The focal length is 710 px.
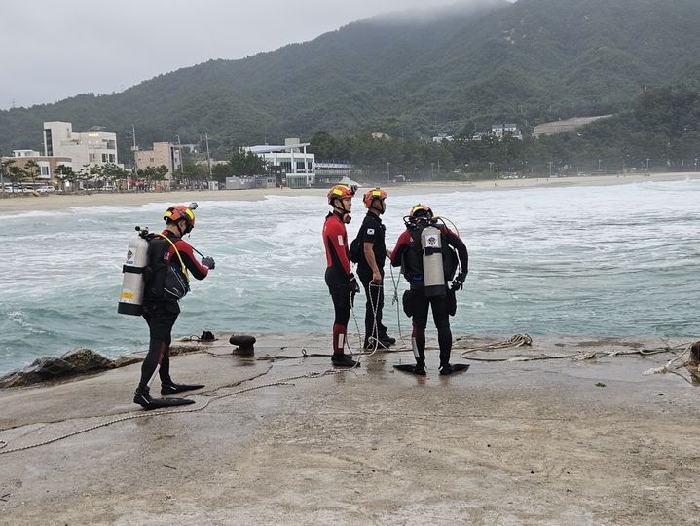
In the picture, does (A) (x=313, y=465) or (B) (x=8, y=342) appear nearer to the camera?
(A) (x=313, y=465)

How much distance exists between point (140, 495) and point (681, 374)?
496 cm

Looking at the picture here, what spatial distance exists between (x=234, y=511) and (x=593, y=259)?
1619cm

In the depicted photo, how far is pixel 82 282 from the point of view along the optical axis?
16156 millimetres

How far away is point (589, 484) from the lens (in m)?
3.83

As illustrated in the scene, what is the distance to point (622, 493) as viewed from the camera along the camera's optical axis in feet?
12.1

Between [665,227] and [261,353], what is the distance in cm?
2229

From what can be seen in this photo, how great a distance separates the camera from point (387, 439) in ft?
15.4

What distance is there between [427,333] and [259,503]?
6.73 m

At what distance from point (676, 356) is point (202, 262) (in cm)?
508

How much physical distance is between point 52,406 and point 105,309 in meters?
7.37

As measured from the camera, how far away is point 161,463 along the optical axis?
4398 millimetres

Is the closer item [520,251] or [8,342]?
[8,342]

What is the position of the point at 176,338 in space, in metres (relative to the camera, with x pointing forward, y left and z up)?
(10.35, 2.53, -1.10)

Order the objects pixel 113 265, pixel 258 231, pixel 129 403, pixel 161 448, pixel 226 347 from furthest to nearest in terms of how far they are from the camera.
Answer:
pixel 258 231 → pixel 113 265 → pixel 226 347 → pixel 129 403 → pixel 161 448

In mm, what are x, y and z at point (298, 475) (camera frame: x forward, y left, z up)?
(4066, 295, -1218)

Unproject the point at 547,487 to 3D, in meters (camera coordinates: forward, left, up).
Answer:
(3.81, -1.06, -1.20)

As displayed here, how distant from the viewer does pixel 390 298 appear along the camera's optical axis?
45.5ft

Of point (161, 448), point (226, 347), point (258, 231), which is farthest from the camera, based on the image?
point (258, 231)

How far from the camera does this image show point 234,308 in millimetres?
13406

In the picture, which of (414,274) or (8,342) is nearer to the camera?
(414,274)

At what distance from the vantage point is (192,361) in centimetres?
809

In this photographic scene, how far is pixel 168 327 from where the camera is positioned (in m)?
5.94
